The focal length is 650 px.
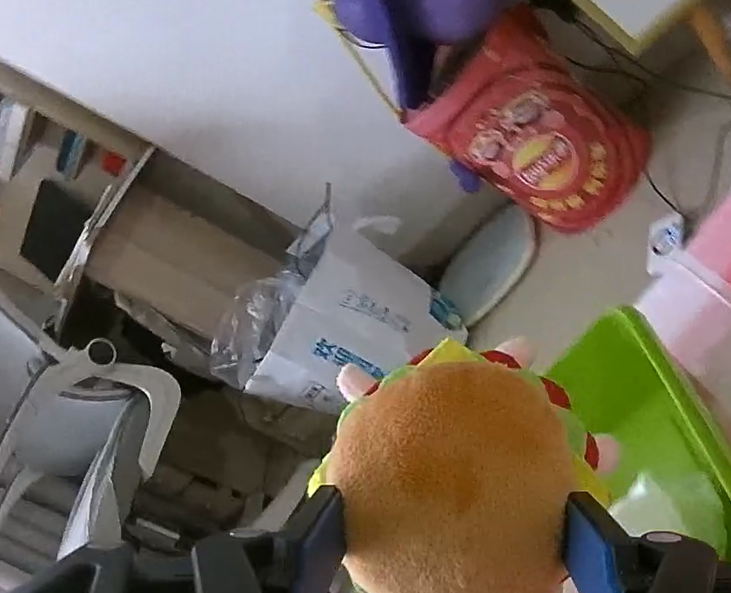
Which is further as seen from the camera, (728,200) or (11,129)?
(11,129)

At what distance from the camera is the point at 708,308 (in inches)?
13.23

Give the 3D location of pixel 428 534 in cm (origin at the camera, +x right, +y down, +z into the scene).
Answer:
(1.1, 4.3, 11.3)

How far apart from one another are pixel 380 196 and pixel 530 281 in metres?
0.386

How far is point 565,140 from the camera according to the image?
927mm

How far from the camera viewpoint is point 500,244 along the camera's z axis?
4.040 feet

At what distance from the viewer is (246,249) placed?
57.81 inches

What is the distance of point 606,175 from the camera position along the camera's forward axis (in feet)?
3.132

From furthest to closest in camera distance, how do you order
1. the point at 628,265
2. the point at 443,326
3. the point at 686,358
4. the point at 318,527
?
1. the point at 443,326
2. the point at 628,265
3. the point at 686,358
4. the point at 318,527

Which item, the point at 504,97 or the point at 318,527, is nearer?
the point at 318,527

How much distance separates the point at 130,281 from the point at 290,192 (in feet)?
1.251

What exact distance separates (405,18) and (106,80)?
0.695 meters

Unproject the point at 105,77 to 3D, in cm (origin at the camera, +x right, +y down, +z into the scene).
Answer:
(-53.9, -45.1, 120.5)

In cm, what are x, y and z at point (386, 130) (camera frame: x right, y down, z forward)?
(3.6, -32.0, 122.9)

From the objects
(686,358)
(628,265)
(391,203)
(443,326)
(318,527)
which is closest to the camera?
(318,527)

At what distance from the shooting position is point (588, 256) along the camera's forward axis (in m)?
0.994

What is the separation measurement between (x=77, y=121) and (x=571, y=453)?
4.541 ft

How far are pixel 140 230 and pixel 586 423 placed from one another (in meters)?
1.156

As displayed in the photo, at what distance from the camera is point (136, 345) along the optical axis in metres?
1.256

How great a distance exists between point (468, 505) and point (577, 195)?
93.8 centimetres

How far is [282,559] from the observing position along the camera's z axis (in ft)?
0.316

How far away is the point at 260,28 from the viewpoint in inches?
43.77
